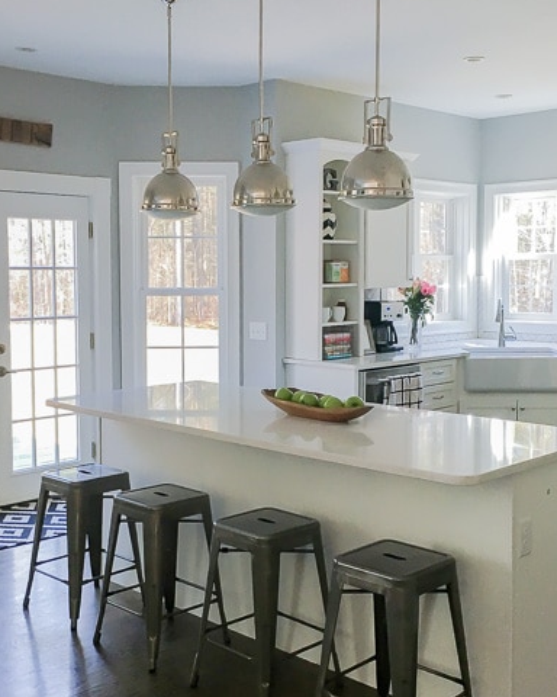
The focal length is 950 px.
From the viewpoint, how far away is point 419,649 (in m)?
3.24

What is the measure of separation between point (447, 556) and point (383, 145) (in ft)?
4.77

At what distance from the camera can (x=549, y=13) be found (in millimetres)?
4801

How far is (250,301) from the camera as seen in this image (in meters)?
6.53

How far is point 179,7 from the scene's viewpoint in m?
4.67

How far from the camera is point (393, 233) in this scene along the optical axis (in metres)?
6.76

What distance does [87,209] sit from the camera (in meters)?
6.41

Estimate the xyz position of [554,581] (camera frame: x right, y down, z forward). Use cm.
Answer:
(94, 80, 322)

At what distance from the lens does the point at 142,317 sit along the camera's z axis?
6585 mm

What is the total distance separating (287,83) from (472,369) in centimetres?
245

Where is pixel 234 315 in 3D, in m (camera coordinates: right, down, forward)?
(-0.30, -0.22, 6.55)

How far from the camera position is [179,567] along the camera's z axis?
13.9ft

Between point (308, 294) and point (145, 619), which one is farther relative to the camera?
point (308, 294)

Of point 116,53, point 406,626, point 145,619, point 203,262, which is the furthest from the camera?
point 203,262

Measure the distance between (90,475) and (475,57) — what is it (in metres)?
3.39

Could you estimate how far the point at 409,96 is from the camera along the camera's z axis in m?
7.01

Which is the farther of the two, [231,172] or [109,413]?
[231,172]

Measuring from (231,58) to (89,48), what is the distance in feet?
2.73

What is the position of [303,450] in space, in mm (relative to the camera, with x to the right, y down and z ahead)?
(87, 349, 3236)

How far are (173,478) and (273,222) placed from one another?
100 inches

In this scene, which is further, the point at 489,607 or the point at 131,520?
the point at 131,520

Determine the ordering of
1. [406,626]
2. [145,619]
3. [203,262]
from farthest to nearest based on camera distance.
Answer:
[203,262] → [145,619] → [406,626]

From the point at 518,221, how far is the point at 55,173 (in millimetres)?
3905
